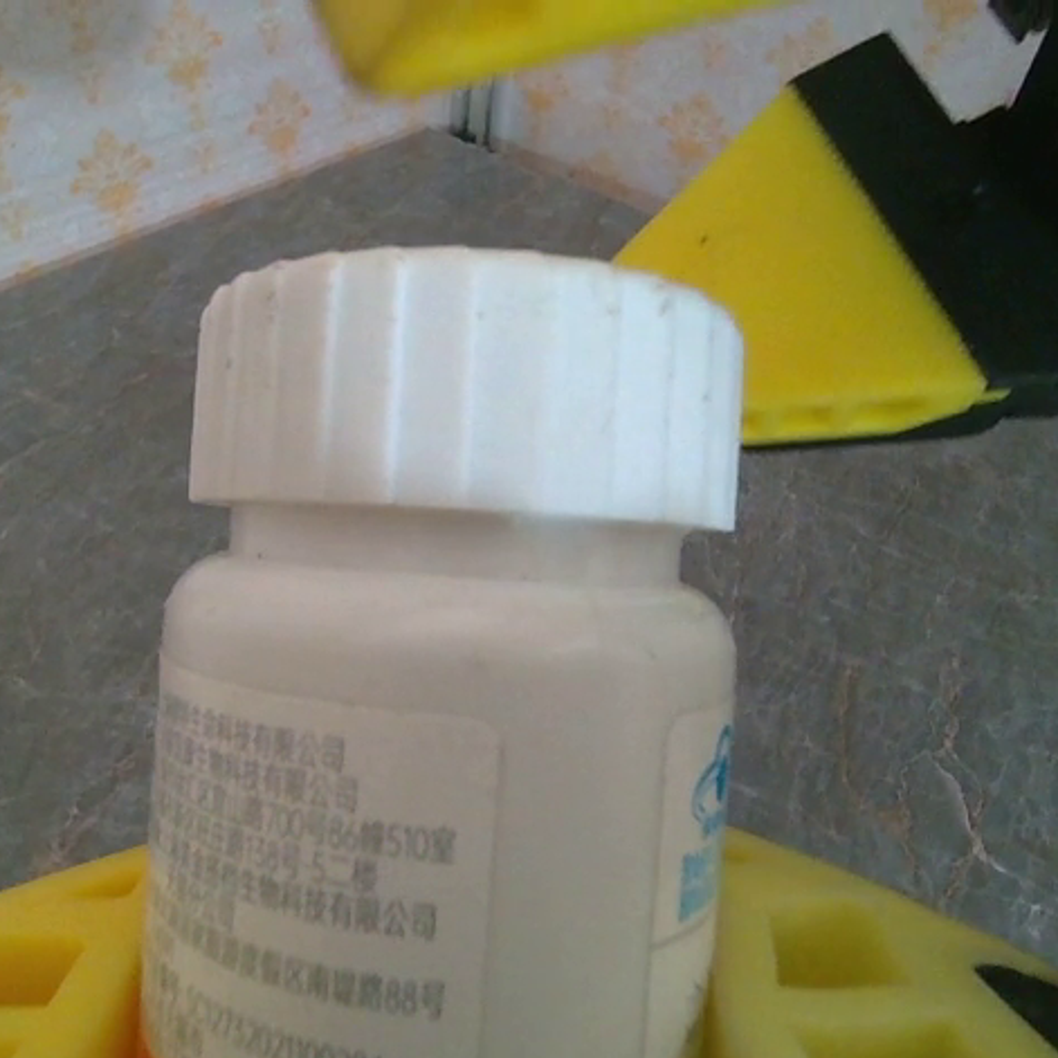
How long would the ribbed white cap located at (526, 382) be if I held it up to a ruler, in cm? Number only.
4.2
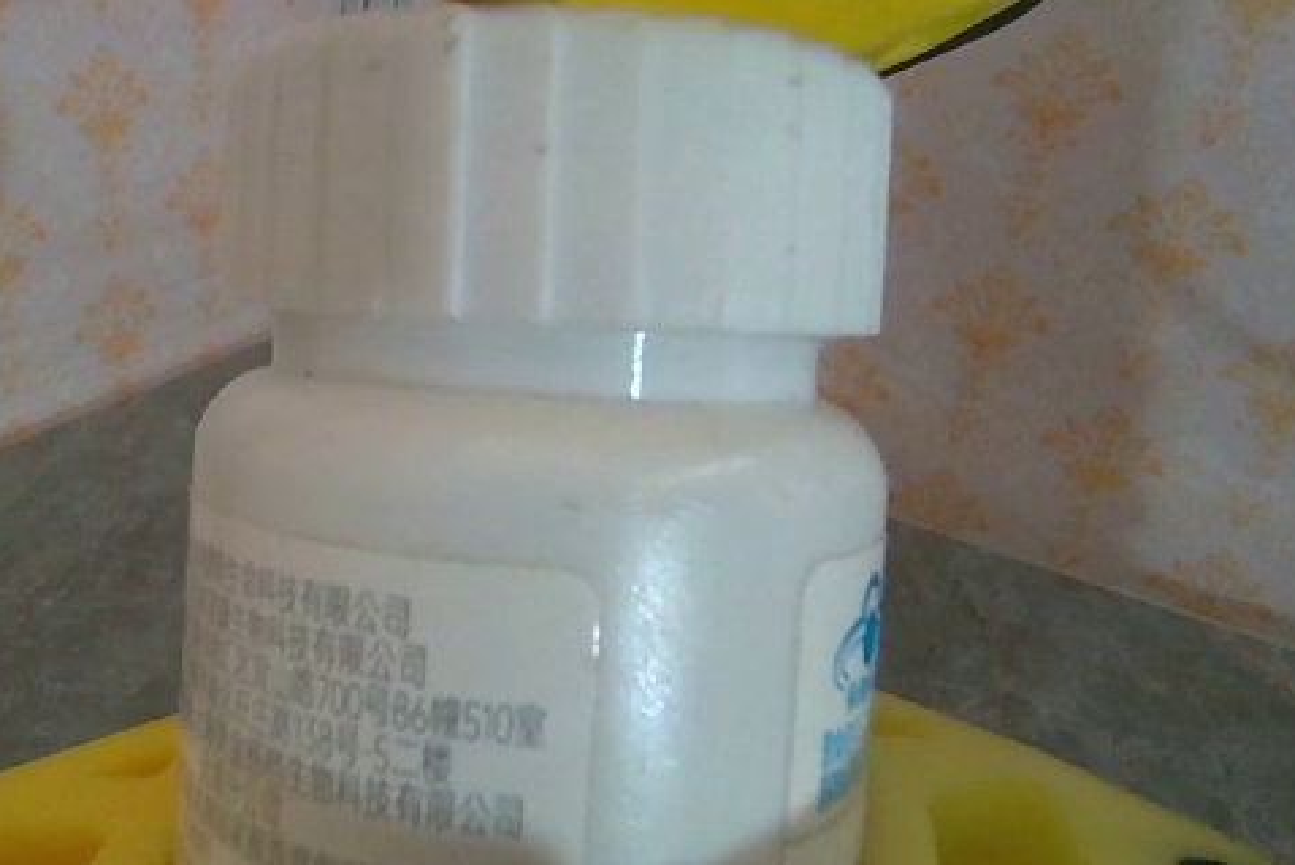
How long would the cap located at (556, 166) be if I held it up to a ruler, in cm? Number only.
4.0
